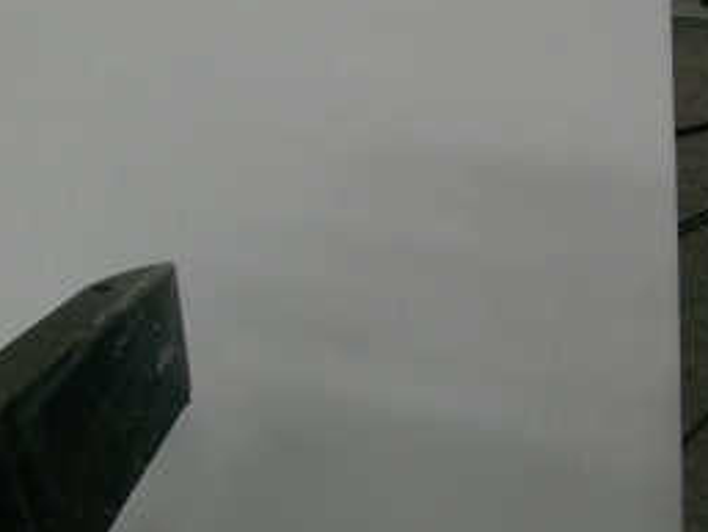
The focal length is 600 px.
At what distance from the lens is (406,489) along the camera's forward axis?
0.101 meters

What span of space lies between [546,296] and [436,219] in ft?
0.095

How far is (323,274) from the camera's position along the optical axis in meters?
0.125

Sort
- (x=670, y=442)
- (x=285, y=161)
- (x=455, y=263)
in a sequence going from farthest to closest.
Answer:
(x=285, y=161)
(x=455, y=263)
(x=670, y=442)

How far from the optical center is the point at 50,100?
164 mm

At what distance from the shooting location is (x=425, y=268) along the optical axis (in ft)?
0.401

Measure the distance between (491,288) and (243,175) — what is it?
2.50 inches

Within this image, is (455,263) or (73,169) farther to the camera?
(73,169)

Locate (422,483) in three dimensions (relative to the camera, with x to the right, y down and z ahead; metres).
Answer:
(0.012, 0.037, 0.101)

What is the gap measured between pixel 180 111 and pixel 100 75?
0.029m

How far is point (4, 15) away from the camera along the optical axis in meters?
0.189

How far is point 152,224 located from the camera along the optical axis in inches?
5.43

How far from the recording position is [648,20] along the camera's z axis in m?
0.153

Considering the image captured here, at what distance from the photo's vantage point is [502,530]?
96 mm

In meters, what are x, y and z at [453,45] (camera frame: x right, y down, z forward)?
(0.027, -0.059, 0.156)

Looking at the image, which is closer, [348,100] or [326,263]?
[326,263]

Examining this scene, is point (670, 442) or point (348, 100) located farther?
point (348, 100)

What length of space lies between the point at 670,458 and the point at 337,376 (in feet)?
0.198

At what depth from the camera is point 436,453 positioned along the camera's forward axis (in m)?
0.103

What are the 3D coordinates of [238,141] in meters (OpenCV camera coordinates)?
(-0.027, -0.030, 0.148)

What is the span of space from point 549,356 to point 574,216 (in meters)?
0.033

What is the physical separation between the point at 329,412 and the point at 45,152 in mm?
98

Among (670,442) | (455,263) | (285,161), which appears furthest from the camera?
(285,161)
